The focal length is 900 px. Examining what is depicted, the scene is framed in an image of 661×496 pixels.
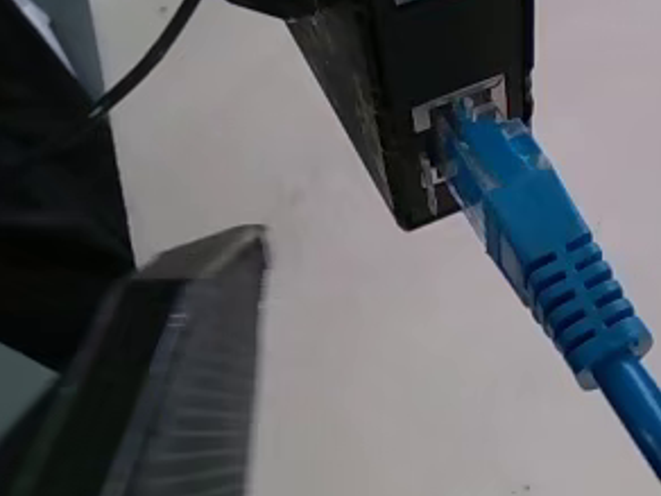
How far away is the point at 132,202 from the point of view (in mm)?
334

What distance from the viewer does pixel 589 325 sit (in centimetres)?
9.0

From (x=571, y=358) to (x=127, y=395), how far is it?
4.6cm

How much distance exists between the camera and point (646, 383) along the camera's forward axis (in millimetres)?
86

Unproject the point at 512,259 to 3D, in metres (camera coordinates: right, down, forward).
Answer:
(0.020, 0.001, 0.097)

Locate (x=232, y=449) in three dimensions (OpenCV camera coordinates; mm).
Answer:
(-9, 19, 85)

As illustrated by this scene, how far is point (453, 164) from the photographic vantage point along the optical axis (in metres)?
0.107

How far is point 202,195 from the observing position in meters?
0.318

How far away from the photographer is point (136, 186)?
0.336m

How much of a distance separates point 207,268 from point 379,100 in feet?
0.119

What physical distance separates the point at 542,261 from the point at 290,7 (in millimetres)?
43

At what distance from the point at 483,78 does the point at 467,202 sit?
19mm

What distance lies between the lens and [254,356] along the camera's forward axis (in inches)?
3.95

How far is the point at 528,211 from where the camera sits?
0.096m

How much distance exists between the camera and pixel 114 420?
67 mm

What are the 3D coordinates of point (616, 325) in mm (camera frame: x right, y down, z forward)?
(29, 8, 89)
